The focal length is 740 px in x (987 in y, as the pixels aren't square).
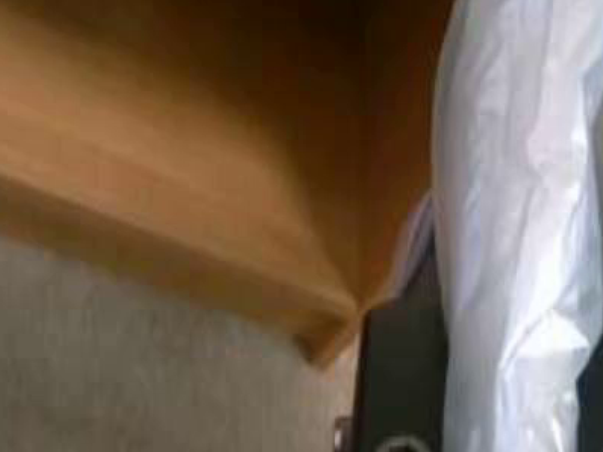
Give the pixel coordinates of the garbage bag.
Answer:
(506, 226)

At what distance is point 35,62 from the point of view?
0.435 metres

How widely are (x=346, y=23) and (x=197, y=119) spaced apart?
151 millimetres

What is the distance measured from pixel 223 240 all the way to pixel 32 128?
4.31 inches

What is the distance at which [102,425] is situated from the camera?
44.4 cm

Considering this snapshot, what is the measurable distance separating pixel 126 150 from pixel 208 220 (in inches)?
2.10

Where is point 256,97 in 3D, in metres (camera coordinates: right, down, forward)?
(-0.027, -0.062, 0.497)

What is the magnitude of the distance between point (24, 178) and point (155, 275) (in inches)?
3.83

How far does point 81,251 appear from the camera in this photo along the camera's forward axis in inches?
18.29

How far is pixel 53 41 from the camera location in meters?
0.445

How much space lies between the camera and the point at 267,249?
17.92 inches

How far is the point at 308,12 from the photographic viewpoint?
0.550 meters

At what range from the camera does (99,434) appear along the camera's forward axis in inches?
17.39

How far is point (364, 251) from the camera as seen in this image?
476mm

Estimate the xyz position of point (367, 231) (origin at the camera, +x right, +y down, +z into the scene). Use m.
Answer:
(0.044, 0.003, 0.479)
